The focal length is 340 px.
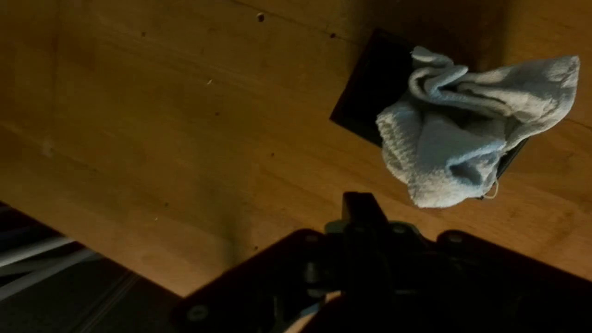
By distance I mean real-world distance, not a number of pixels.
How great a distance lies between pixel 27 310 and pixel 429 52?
1.19 meters

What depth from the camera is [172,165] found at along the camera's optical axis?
0.50m

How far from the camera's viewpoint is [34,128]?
1.833 feet

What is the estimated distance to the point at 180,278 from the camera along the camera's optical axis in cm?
55.1

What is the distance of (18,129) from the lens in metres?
0.57

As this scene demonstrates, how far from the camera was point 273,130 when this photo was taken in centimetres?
44.0

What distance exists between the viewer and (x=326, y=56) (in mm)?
396

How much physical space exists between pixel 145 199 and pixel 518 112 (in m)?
0.50

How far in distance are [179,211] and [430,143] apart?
40.5cm

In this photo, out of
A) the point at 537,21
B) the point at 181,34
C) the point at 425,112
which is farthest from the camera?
the point at 181,34

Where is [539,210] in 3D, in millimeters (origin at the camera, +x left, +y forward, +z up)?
(-267, 374, -46)

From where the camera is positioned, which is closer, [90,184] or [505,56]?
[505,56]

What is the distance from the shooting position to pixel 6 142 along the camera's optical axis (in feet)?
1.93

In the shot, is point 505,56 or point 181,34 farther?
point 181,34

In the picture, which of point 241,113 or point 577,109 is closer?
point 577,109

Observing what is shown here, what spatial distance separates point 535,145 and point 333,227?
12.38 inches

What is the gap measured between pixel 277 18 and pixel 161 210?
1.089ft

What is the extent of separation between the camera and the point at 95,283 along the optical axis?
106.1 centimetres

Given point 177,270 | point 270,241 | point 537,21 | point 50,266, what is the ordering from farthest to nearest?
point 50,266
point 177,270
point 270,241
point 537,21

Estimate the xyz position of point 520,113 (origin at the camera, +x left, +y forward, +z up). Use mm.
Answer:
(-157, 239, 39)

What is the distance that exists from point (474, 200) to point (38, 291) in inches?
46.38

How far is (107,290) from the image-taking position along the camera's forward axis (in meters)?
1.05

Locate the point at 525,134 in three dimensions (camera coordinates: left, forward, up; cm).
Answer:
(-15.9, 23.6, 2.4)
